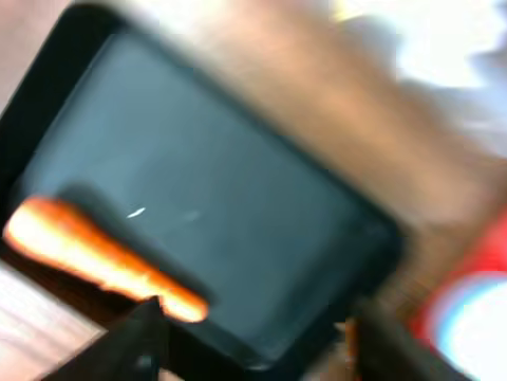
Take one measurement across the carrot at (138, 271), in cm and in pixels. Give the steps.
True span ≈ 14.9 cm
Edge pixels: (13, 214), (207, 303)
Apparent span = sqrt((207 - 13)^2 + (303 - 214)^2) = 213 px
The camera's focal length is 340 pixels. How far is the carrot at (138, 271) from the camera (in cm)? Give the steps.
Depth = focal length * true span / apparent span = 340 * 14.9 / 213 = 23.8 cm
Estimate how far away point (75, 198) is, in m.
0.256
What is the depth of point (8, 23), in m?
0.234
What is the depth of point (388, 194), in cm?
26.2
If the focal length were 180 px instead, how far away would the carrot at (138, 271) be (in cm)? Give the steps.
Depth = focal length * true span / apparent span = 180 * 14.9 / 213 = 12.6 cm
